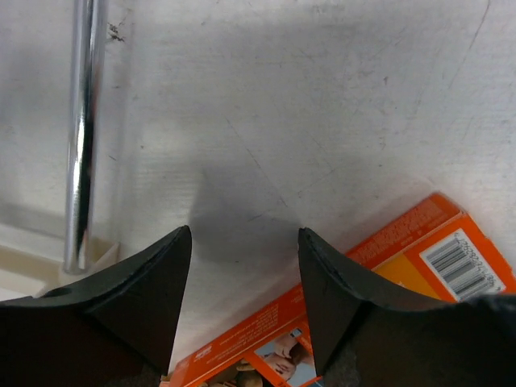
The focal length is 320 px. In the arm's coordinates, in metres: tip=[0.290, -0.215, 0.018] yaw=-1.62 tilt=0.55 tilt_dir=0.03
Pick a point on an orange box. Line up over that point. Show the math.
Orange box: at (432, 251)
Spot straight below the gripper: (246, 230)
Error right in the image: about 0.075 m
Error up in the image: about 0.006 m (measured parallel to the ground, though from here the point appears below the landing spot)
Image right, in the arm's axes = (cos(yaw), sin(yaw)) = (cos(-1.62), sin(-1.62)) = (-0.049, -0.999)
Image up, in the arm's axes = (-sin(yaw), cos(yaw)) = (0.999, -0.049)
Move = error right * image right + error up * image up = 0.075 * (-0.049, -0.999) + 0.006 * (0.999, -0.049) = (0.002, -0.075) m
Goal = tip + move = (0.290, -0.215) + (0.002, -0.075) = (0.292, -0.290) m
Distance to move = sqrt(0.002^2 + (-0.075)^2) = 0.075 m
Lined up before the move (within 0.02 m)? 0.075 >= 0.02, so no
